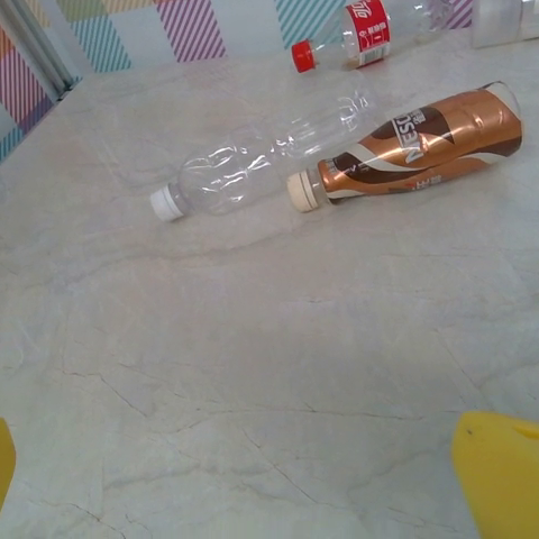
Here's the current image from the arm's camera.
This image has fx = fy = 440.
Relative to the claw's center line in the wrist camera, how far up or down is the brown bottle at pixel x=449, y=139?
Offset is 2.0cm up.
Figure out whether the brown bottle lies left or right of the hand.
I'd say right.
Give the along-axis distance from the fingertip plane to the brown bottle.
24.4cm from the fingertips.
